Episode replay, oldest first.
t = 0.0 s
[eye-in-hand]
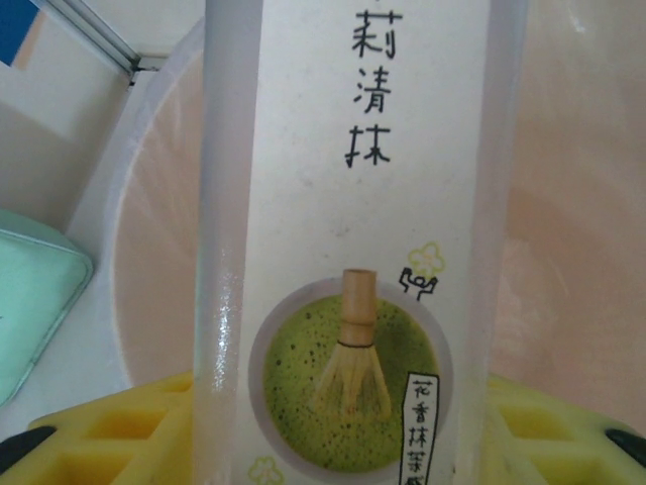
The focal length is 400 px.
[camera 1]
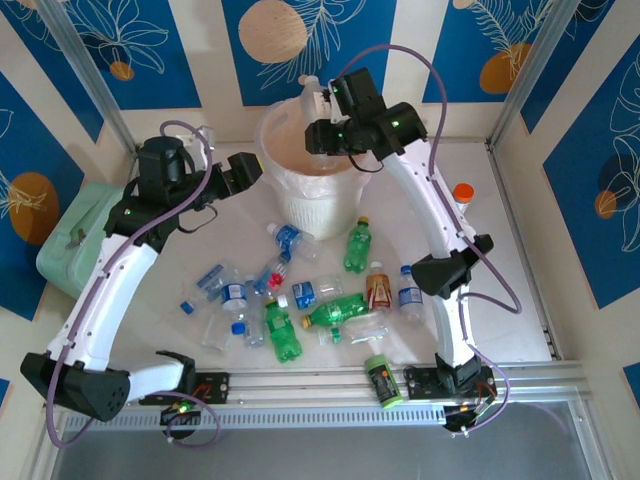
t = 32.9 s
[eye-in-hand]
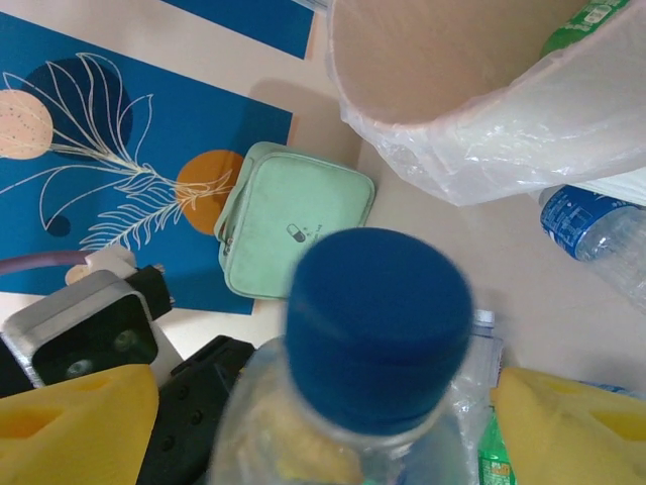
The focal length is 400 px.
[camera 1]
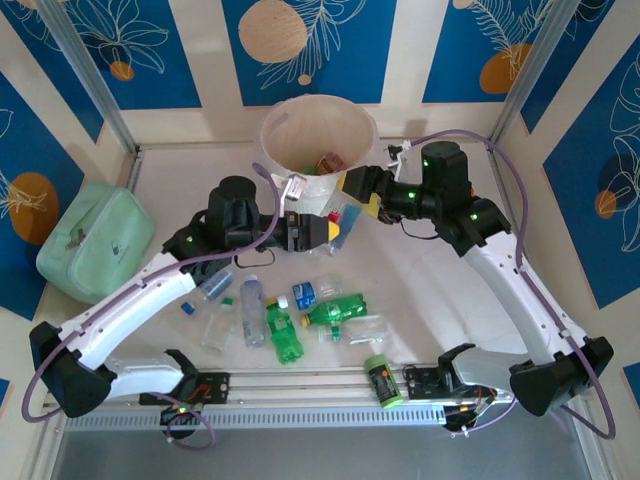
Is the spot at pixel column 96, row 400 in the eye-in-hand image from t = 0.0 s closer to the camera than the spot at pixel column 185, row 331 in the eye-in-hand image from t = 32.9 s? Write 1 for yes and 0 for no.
1
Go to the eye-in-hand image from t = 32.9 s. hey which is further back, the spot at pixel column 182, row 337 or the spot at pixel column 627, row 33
spot at pixel column 182, row 337
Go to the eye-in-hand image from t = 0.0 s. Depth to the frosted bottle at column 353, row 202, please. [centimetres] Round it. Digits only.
6
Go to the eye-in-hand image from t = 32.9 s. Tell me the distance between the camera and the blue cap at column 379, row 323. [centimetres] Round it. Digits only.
5
